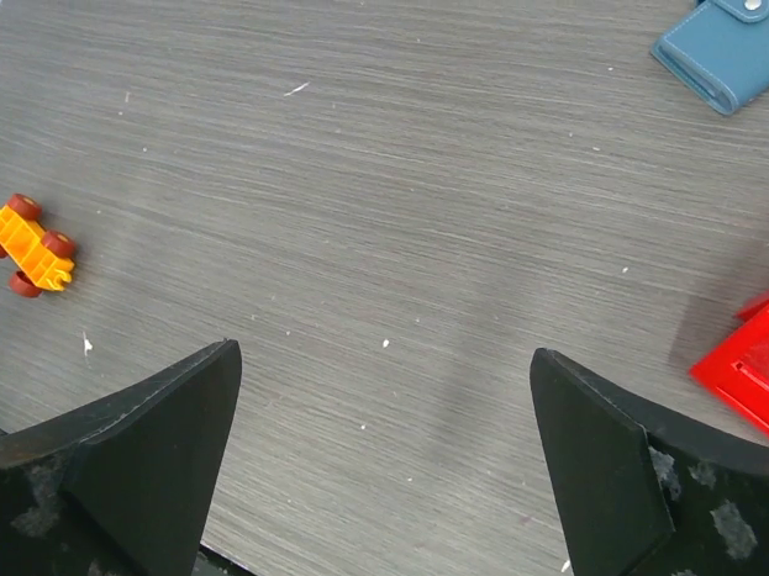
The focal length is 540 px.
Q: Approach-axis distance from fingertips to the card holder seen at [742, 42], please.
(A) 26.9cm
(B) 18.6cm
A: A
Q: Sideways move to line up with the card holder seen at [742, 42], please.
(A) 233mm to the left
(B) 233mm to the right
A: B
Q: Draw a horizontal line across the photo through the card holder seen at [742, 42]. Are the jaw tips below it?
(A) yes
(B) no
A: A
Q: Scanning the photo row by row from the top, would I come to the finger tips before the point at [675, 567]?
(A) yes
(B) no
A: A
